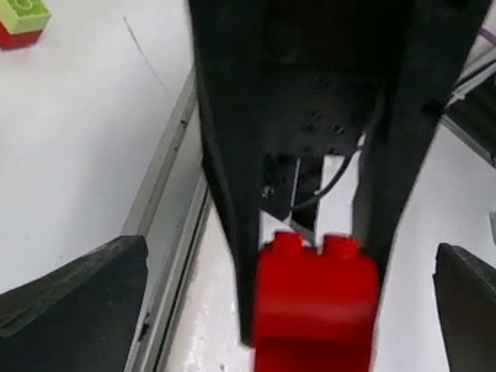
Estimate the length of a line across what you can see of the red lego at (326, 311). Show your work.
Actual span ≈ 3.3 cm
Edges: (255, 306), (375, 315)
Apparent span = √((375 − 255)² + (315 − 306)²) = 120 px
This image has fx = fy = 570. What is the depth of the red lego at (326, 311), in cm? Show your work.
Distance from the camera = focal length × actual span / apparent span = 570 × 3.3 / 120 = 15.7 cm
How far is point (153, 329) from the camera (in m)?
0.44
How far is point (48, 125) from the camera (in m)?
0.46
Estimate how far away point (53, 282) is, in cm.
10.8
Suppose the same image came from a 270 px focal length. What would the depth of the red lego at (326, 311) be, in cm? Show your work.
Distance from the camera = focal length × actual span / apparent span = 270 × 3.3 / 120 = 7.4 cm
